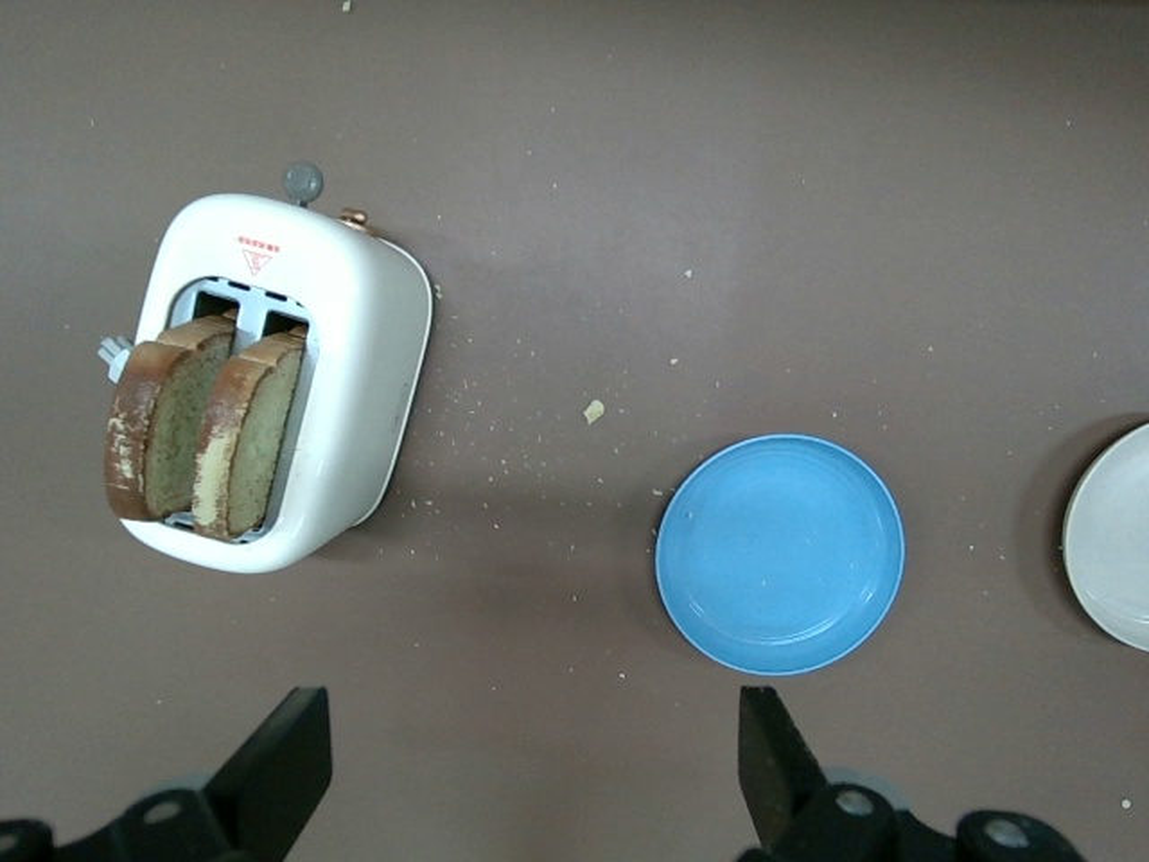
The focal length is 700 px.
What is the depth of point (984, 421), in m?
0.556
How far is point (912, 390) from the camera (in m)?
0.554
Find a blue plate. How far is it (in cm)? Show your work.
Location: (780, 555)
Opposite edges: (692, 642), (866, 468)
Size in the image = sqrt((866 - 692)^2 + (642 - 468)^2) = 246 px
Physical size ≈ 19.5 cm
Depth = focal length * physical size / size in the image = 700 * 19.5 / 246 = 55.5 cm
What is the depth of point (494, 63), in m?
0.527
